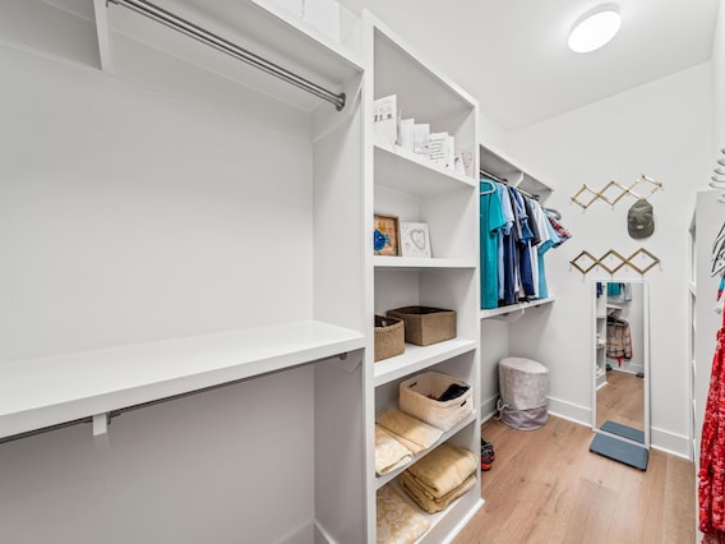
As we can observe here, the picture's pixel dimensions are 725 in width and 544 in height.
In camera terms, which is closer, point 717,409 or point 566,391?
point 717,409

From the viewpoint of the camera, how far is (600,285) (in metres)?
2.22

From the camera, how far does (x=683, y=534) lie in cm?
129

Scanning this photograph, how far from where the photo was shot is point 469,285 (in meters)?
1.53

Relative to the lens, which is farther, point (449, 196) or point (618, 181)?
point (618, 181)

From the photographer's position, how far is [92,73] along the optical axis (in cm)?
90

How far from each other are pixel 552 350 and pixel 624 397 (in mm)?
562

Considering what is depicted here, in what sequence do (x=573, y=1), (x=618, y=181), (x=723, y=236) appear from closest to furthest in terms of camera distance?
(x=723, y=236)
(x=573, y=1)
(x=618, y=181)

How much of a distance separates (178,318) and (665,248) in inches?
117

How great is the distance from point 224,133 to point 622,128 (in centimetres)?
277

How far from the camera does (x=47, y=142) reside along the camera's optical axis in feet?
2.78

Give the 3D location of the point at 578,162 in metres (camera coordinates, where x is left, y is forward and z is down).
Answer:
(-1.81, 2.33, -0.91)

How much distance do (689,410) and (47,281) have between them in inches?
130

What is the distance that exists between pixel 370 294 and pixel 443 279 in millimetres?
748

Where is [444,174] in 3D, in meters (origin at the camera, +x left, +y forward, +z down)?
(-0.39, 1.34, -0.45)

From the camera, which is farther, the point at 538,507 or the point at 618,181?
the point at 618,181

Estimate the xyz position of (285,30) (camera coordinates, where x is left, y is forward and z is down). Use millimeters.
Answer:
(217, 863, -698)

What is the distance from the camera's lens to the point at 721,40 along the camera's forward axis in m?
1.36

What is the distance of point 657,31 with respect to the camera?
5.26ft

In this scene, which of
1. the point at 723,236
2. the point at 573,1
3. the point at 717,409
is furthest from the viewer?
the point at 573,1

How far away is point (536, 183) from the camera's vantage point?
233 cm

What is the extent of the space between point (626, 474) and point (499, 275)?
4.86 feet

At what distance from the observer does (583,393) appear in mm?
2294
